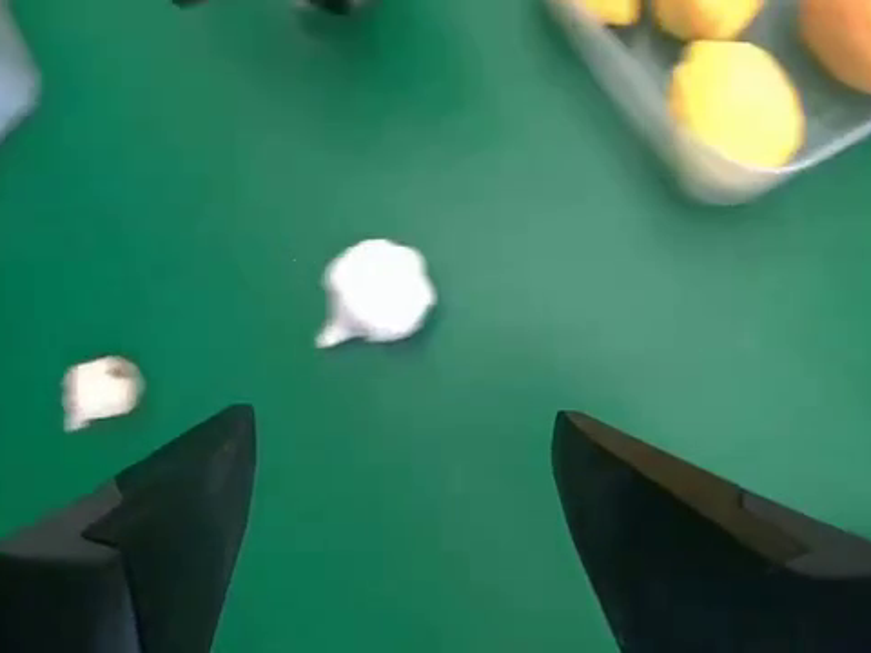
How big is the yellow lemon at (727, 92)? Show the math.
Real size ≈ 6.2 cm
Edges: (680, 63), (802, 139)
Size in the image = √((802 − 680)² + (139 − 63)²) = 144 px
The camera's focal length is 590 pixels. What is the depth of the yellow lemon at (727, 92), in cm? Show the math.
Depth = focal length × real size ÷ size in the image = 590 × 6.2 ÷ 144 = 25.4 cm
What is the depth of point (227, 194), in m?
0.388
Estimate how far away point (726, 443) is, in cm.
28.5
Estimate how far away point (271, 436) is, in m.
0.363
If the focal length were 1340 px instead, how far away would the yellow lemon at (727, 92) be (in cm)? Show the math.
Depth = focal length × real size ÷ size in the image = 1340 × 6.2 ÷ 144 = 57.7 cm
